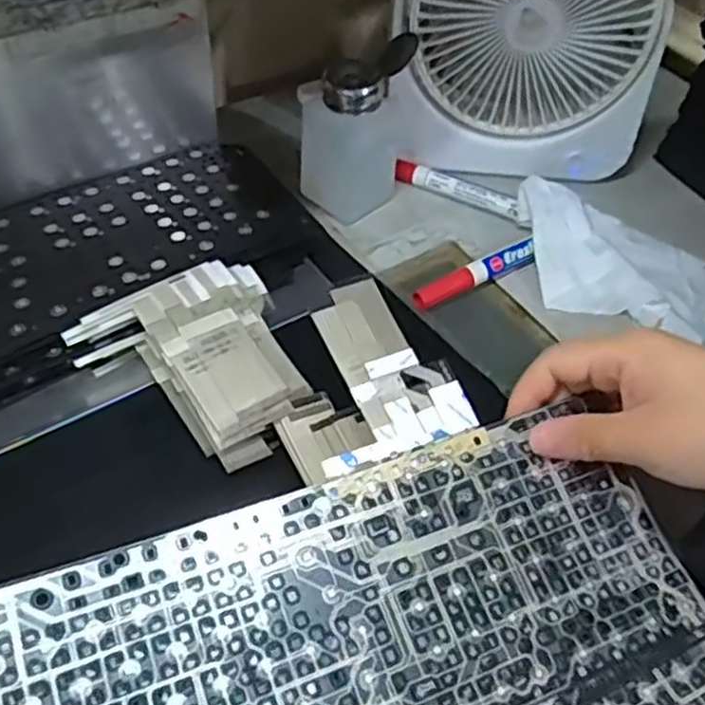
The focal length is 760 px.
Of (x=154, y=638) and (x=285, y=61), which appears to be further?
(x=285, y=61)

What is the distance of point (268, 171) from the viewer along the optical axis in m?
0.551

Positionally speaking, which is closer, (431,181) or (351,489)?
(351,489)

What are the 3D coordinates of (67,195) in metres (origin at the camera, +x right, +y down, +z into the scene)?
(-0.195, -0.107, 0.521)

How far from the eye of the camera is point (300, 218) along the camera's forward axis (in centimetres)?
52.2

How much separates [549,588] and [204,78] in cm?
40.2

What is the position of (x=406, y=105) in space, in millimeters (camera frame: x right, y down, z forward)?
(41, -185, 566)

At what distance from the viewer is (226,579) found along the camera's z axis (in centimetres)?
33.5

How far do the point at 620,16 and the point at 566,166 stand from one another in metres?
0.116

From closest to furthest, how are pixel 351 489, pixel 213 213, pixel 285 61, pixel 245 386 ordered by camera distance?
pixel 351 489 < pixel 245 386 < pixel 213 213 < pixel 285 61

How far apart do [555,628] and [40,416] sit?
0.969 feet

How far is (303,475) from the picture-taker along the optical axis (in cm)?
40.0

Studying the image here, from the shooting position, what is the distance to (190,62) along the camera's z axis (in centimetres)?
52.1

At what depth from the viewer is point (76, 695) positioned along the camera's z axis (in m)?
0.304

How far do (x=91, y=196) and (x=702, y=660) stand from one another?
454mm

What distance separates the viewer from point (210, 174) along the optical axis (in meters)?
0.539

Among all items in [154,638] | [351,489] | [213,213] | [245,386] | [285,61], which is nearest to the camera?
[154,638]

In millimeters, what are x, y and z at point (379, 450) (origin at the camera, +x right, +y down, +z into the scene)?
(13, 48, 372)

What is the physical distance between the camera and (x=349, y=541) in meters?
0.350

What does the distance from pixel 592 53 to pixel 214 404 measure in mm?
361

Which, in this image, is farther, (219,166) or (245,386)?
(219,166)

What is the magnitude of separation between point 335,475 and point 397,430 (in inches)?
1.57

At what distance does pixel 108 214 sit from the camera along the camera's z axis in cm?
50.3
